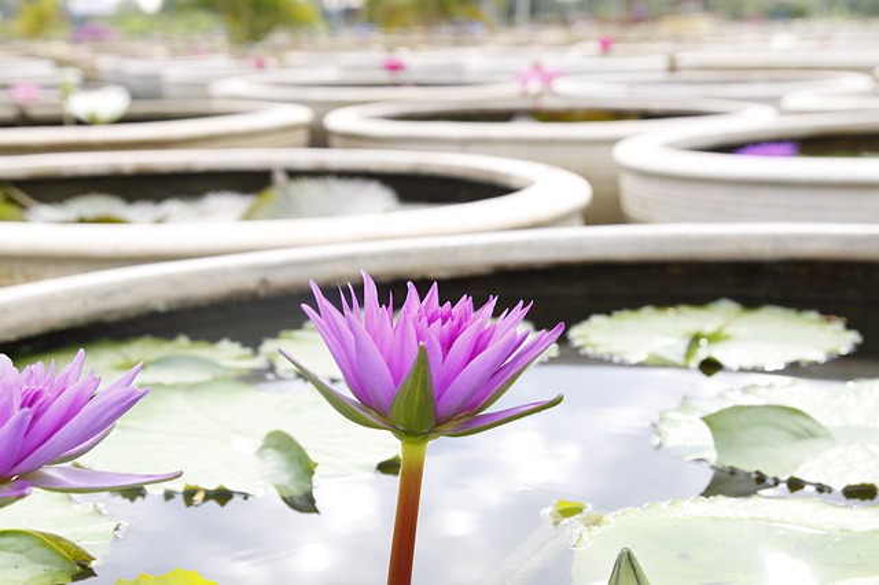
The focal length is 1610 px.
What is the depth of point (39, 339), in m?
1.048
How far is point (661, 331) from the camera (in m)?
1.176
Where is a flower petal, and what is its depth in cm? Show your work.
Pixel: (91, 479)
Opposite edges: (22, 477), (181, 474)
Span in pixels = sqrt((181 - 22)^2 + (477 - 474)^2) = 159 px
Real span ≈ 6.3 cm
Depth = focal length * real span / span in pixels = 1610 * 6.3 / 159 = 63.8 cm
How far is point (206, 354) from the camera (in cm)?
111.2
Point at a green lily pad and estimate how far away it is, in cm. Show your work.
Pixel: (235, 437)
Opposite edges: (81, 459), (392, 437)
Span in pixels = sqrt((392 - 81)^2 + (459 - 437)^2) = 312 px
Real span ≈ 19.1 cm
Depth = focal length * real span / span in pixels = 1610 * 19.1 / 312 = 98.6 cm
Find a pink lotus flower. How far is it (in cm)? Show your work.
Pixel: (425, 361)
Opposite edges: (282, 350), (559, 397)
Span in pixels = sqrt((559 - 282)^2 + (397 - 350)^2) = 281 px
Real span ≈ 11.3 cm
Depth = focal length * real span / span in pixels = 1610 * 11.3 / 281 = 64.7 cm
